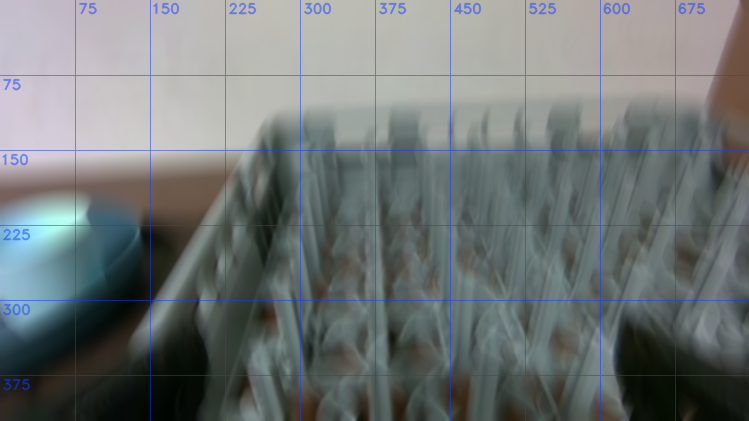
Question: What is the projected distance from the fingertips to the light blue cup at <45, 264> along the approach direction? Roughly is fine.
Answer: around 16 cm

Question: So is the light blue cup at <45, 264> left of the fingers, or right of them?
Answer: left

